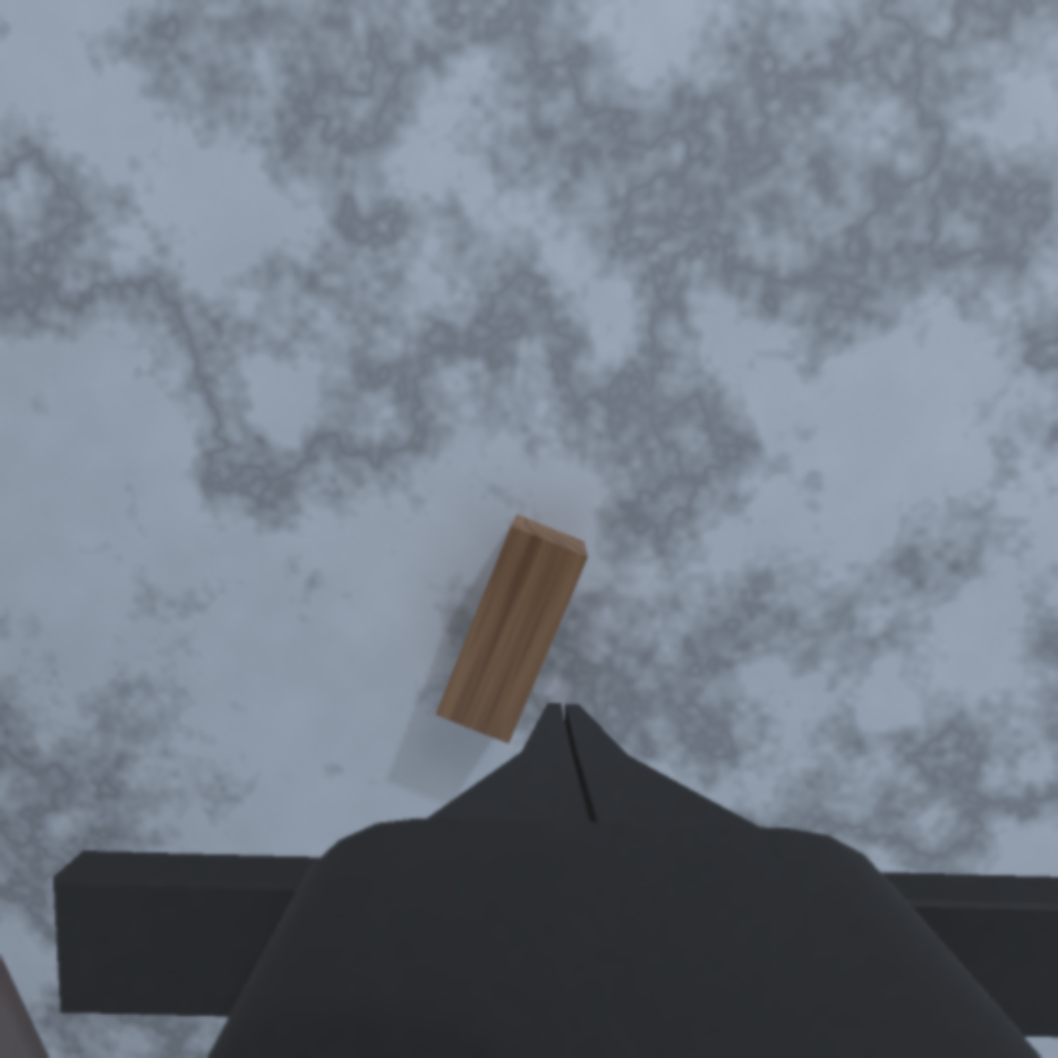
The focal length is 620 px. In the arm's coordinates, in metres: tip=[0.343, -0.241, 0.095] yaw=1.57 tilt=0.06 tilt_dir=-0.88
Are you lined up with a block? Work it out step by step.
Block: pixel (512, 628)
Going straight down, the gripper lands at: (560, 600)
Offset right in the image: about -0.016 m
Offset up in the image: about -0.002 m
Image right, in the arm's axes = (cos(yaw), sin(yaw)) = (cos(1.57), sin(1.57)) = (0.001, 1.000)
Image up, in the arm's axes = (-sin(yaw), cos(yaw)) = (-1.000, 0.001)
Move = offset right * image right + offset up * image up = -0.016 * (0.001, 1.000) + (-0.002) * (-1.000, 0.001) = (0.002, -0.016) m
Goal = tip + move = (0.343, -0.241) + (0.002, -0.016) = (0.345, -0.257) m
Distance to move = sqrt(0.002^2 + (-0.016)^2) = 0.016 m
Lined up (within 0.02 m)? 0.016 < 0.02, so yes
